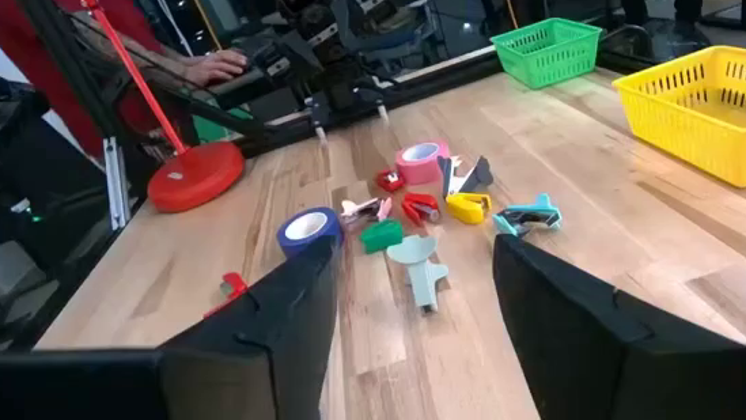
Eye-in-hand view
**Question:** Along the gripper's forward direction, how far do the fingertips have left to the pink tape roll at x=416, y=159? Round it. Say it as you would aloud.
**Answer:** Thirty-eight centimetres

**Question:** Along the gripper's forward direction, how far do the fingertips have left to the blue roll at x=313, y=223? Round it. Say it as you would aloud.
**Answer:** Twenty-nine centimetres

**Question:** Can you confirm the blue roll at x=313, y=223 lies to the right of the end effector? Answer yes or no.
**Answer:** No

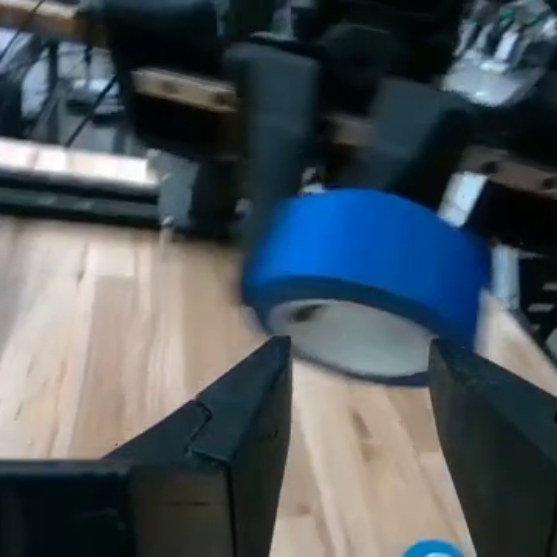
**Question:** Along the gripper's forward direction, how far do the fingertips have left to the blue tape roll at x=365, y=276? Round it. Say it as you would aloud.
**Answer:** One centimetre

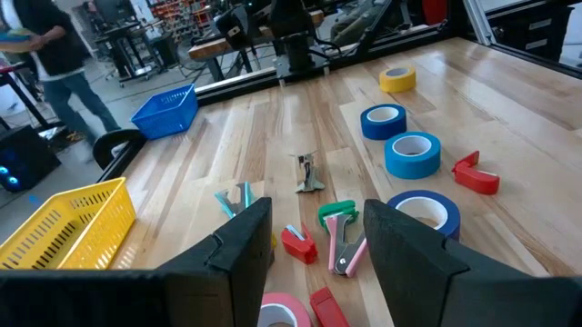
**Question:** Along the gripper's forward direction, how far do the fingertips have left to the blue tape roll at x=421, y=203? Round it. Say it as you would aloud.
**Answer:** Fourteen centimetres

